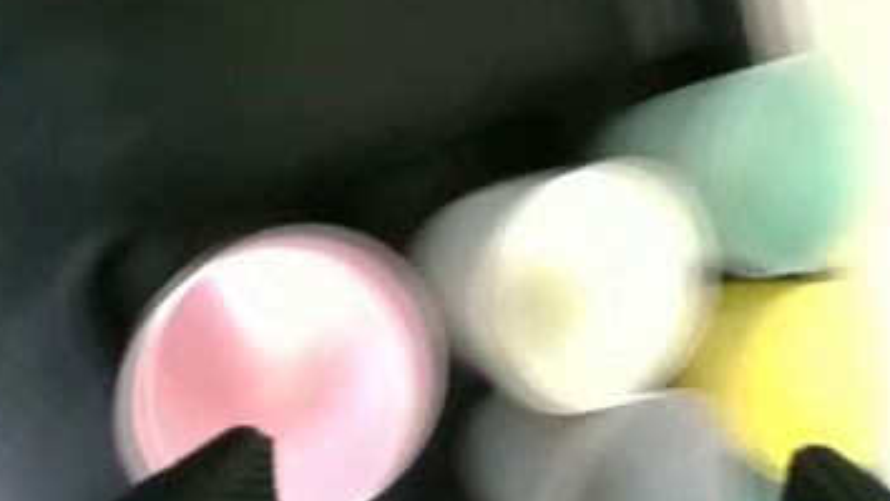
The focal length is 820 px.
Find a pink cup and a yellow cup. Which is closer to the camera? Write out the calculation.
Pink cup: at (290, 341), depth ≈ 22.4 cm
Yellow cup: at (783, 366), depth ≈ 31.9 cm
Compare the depths: 22.4 < 31.9
Closer to the camera: pink cup
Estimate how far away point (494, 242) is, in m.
0.249
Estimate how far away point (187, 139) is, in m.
0.282
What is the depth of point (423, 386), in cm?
22.8
